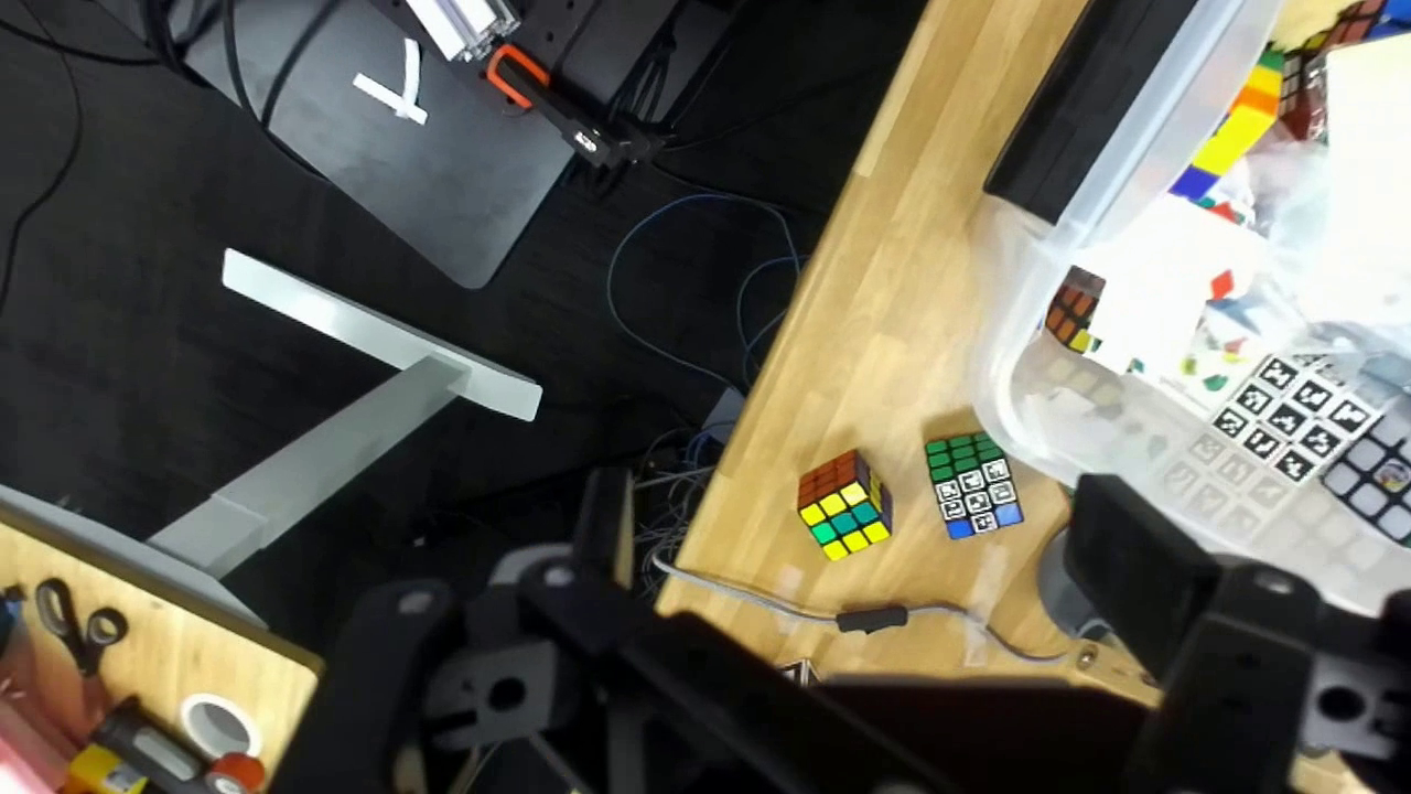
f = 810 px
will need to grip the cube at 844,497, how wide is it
6.7 centimetres

